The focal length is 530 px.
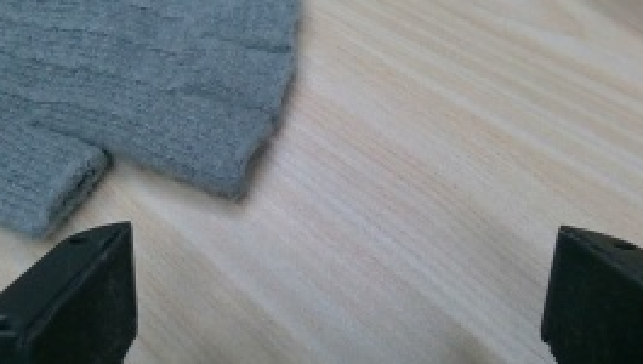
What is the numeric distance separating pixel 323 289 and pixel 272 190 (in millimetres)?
30

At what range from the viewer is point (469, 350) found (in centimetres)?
11.8

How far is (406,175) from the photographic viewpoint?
0.141 meters

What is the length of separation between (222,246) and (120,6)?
8.0 cm

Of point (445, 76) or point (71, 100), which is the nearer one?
point (71, 100)

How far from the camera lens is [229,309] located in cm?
12.0

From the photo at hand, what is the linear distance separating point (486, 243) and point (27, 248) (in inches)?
4.45

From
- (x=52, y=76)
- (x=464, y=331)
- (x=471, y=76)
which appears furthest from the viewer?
(x=471, y=76)

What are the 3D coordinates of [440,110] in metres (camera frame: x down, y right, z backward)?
(-0.020, 0.033, -0.153)

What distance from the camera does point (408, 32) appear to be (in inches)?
6.65

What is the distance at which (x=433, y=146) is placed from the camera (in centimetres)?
14.7

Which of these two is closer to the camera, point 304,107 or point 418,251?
point 418,251

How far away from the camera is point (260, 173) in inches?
5.49

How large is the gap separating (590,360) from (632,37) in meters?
0.129

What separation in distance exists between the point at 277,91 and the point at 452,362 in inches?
3.25

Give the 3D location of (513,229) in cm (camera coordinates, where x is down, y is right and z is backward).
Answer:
(1.2, 4.8, -13.5)

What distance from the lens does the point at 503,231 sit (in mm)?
134

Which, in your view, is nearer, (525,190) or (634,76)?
(525,190)

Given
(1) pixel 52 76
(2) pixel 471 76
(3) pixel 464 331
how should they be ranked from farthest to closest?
(2) pixel 471 76 → (1) pixel 52 76 → (3) pixel 464 331

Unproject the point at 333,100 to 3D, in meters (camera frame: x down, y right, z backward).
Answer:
(-0.023, 0.003, -0.153)

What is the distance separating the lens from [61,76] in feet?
0.461

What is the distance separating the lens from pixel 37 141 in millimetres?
130

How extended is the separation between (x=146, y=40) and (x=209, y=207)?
0.175 ft
